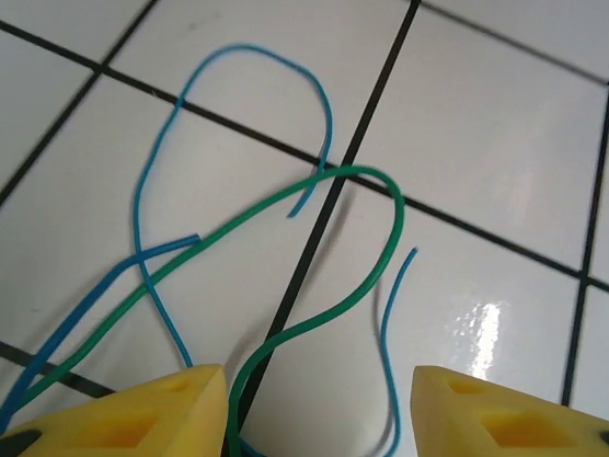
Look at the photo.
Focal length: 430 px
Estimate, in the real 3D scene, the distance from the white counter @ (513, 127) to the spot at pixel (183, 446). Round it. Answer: 17 cm.
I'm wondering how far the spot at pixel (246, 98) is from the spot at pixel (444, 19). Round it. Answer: 10 cm.
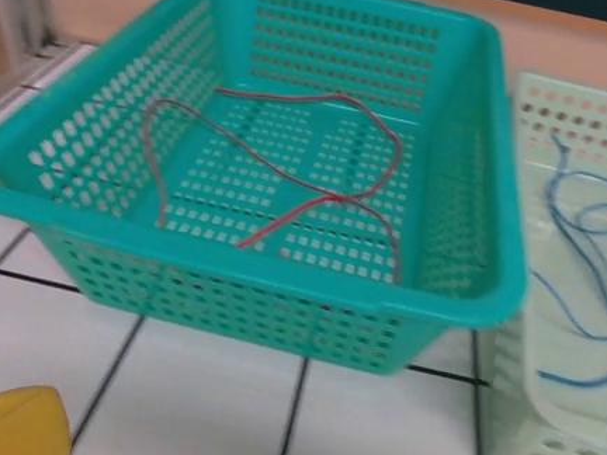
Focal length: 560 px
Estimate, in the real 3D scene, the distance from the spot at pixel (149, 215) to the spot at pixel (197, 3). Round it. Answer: 19 cm.
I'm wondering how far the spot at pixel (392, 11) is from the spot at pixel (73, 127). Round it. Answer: 29 cm.
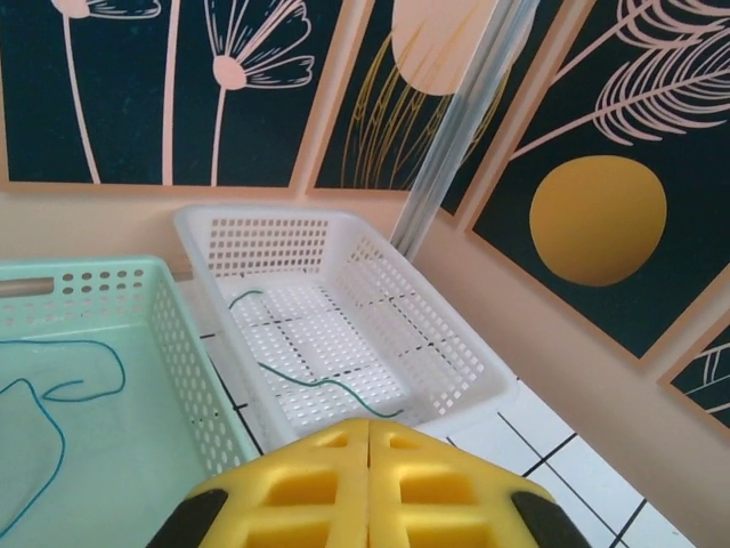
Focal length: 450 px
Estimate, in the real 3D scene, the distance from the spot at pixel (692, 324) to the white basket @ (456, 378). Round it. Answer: 30 cm.
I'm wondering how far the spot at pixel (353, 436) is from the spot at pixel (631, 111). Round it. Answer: 63 cm.
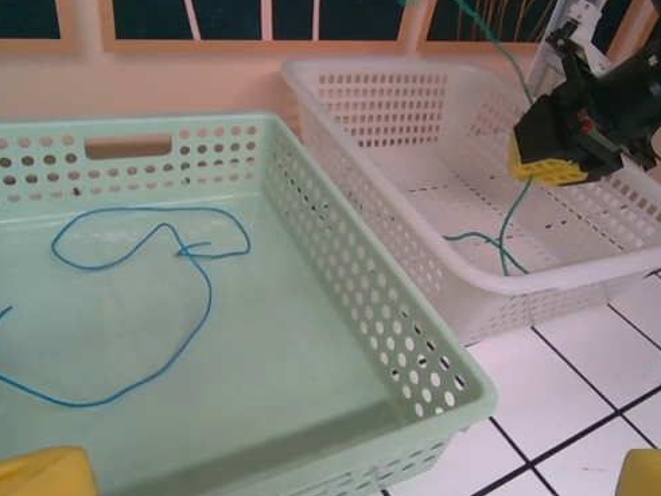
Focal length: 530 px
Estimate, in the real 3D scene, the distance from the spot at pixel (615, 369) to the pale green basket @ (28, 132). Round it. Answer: 49 cm.
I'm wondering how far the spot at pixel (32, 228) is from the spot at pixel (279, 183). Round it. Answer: 20 cm.
